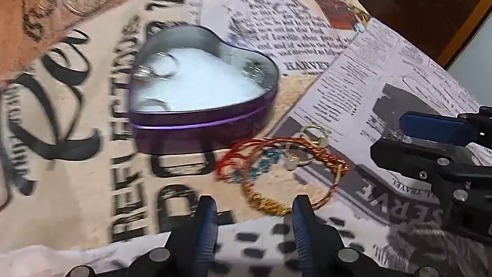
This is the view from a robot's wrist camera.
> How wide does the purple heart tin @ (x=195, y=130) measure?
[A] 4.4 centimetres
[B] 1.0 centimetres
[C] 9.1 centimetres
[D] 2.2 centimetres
[C]
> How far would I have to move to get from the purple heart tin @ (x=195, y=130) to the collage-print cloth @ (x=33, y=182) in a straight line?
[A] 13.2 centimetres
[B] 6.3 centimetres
[A]
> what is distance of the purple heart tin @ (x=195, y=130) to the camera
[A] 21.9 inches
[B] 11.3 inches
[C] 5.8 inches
[C]
